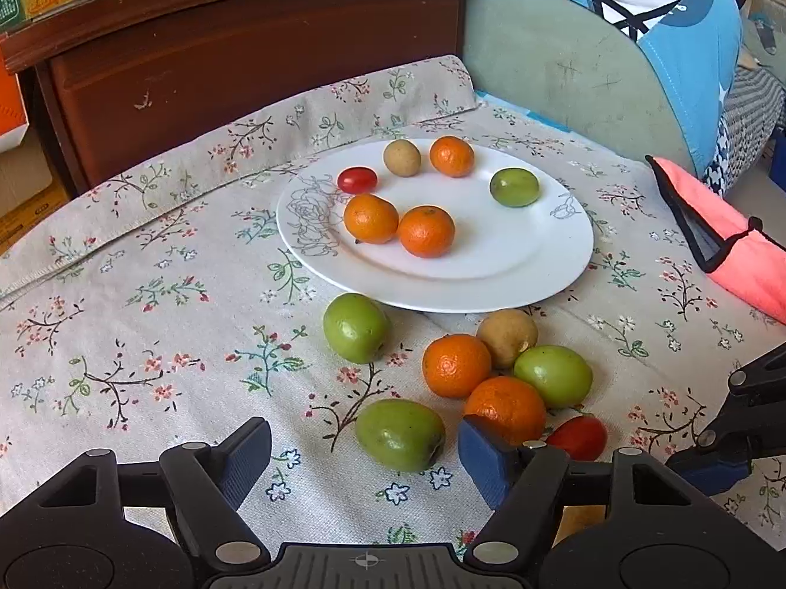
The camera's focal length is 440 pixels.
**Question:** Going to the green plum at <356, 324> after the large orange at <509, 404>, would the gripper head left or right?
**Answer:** left

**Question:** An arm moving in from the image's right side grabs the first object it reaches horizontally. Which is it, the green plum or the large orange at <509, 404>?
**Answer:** the large orange

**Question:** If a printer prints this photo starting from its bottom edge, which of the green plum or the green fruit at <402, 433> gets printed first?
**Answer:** the green fruit

